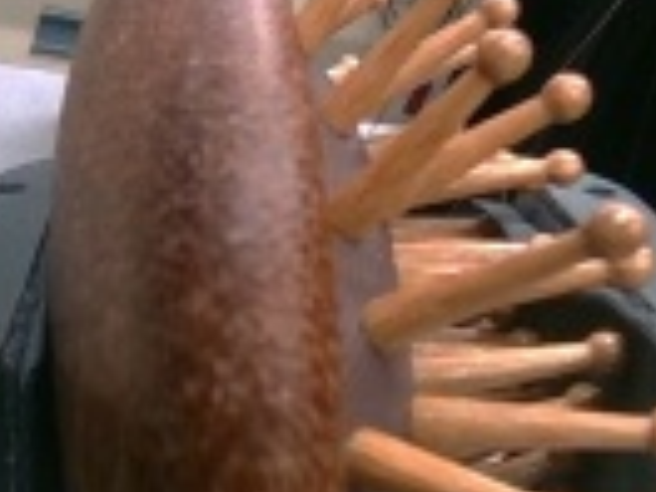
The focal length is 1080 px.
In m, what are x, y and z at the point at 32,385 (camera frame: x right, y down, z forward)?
(-0.023, 0.011, 0.082)

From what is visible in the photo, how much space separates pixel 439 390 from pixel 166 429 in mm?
33

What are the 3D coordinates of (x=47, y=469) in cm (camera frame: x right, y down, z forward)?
(-2.3, 1.8, 8.5)

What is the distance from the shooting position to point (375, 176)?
9.7 cm

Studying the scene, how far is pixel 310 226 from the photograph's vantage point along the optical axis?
0.072 meters

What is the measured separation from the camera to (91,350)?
7.4 centimetres

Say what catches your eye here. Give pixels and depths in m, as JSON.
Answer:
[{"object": "wooden hairbrush", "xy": [226, 355], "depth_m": 0.067}]

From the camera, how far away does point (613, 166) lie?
1419mm

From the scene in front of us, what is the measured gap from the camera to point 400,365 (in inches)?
3.62

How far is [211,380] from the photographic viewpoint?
6.6 cm

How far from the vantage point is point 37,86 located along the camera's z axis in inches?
83.93

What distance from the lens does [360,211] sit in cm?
9.5
